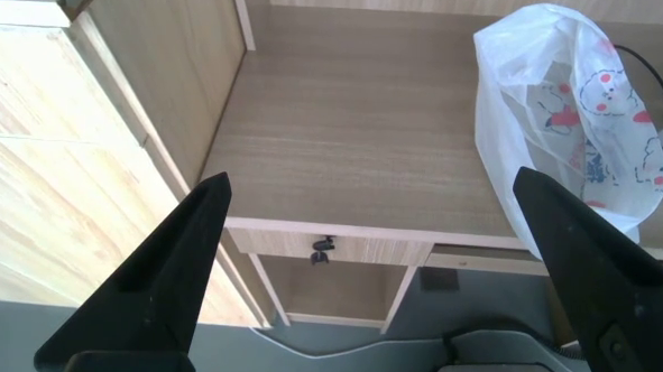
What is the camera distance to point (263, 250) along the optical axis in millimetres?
557

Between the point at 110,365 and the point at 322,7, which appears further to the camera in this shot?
the point at 322,7

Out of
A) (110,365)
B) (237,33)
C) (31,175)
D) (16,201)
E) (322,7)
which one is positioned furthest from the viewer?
(322,7)

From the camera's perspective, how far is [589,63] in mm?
503

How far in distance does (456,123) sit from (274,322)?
31.53 inches

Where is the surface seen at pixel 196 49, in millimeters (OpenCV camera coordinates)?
(-164, -166, 452)

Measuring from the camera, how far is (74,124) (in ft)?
1.131

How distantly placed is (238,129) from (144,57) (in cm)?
18.9

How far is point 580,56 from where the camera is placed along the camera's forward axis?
506 millimetres

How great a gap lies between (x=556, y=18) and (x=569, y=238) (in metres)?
0.517

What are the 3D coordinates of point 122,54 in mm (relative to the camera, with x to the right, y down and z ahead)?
(-176, -111, 313)

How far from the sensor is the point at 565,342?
97.8cm

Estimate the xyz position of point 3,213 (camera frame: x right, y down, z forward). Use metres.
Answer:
(-0.467, 0.039, 0.523)

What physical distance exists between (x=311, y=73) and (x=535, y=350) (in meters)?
0.986

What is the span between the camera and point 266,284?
74.5 cm

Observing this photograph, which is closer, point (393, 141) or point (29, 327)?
point (393, 141)

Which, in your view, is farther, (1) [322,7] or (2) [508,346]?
(2) [508,346]

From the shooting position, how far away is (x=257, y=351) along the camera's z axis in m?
1.026

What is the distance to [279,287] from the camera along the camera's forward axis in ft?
2.763

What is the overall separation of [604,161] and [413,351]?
2.477 ft

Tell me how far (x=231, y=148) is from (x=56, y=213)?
259mm

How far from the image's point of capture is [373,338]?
1.039 m

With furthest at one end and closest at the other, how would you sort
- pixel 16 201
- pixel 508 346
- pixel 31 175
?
pixel 508 346, pixel 16 201, pixel 31 175
